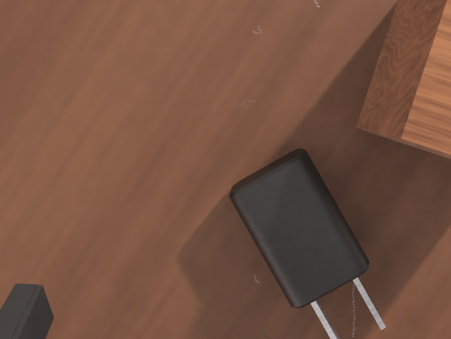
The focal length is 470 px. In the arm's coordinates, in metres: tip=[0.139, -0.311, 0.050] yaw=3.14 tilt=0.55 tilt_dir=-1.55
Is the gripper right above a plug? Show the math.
Plug: pixel (301, 233)
Where the gripper would land: (256, 270)
Error right in the picture: about 0.012 m
Error up in the picture: about 0.016 m
Picture right, in the arm's axes = (cos(yaw), sin(yaw)) = (cos(3.14), sin(3.14)) = (-1.000, 0.002)
Picture up, in the arm's axes = (-sin(yaw), cos(yaw)) = (-0.002, -1.000)
Move = error right * picture right + error up * picture up = 0.012 * (-1.000, 0.002) + 0.016 * (-0.002, -1.000) = (-0.012, -0.016) m
Goal = tip + move = (0.139, -0.311) + (-0.012, -0.016) = (0.127, -0.327) m
Length of the move = sqrt((-0.012)^2 + (-0.016)^2) = 0.02000 m
Lined up (within 0.02 m)? 0.02000 >= 0.02, so no
